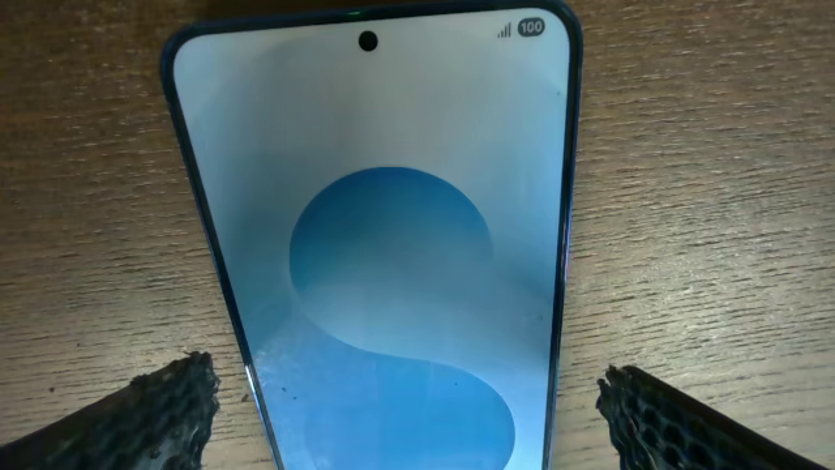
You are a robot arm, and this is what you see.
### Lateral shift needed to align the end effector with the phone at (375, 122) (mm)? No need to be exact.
7 mm left.

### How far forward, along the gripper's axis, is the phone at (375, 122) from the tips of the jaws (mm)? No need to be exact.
About 10 mm.

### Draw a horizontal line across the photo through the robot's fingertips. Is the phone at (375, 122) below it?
No.

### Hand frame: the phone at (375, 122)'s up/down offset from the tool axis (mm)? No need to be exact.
56 mm up.

